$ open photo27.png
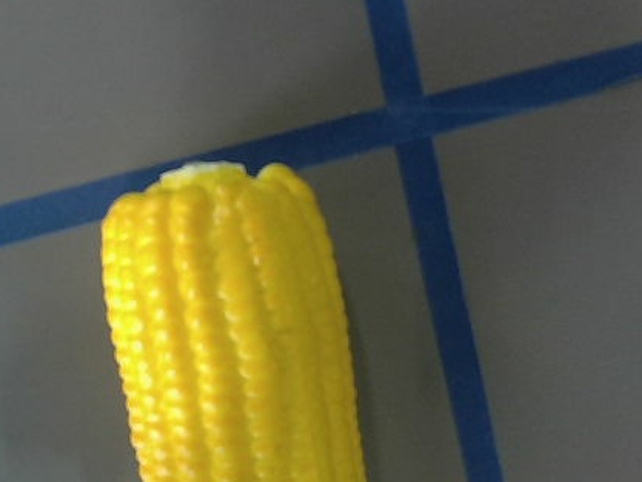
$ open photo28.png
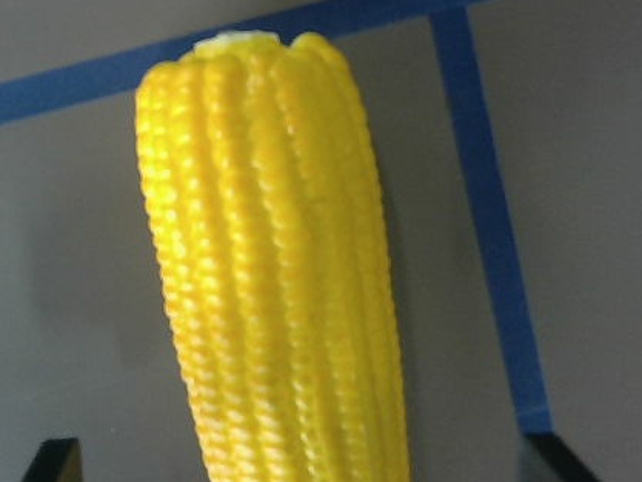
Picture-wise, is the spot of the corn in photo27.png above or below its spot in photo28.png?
below
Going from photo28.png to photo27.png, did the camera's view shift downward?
no
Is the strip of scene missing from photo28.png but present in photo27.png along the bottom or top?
top
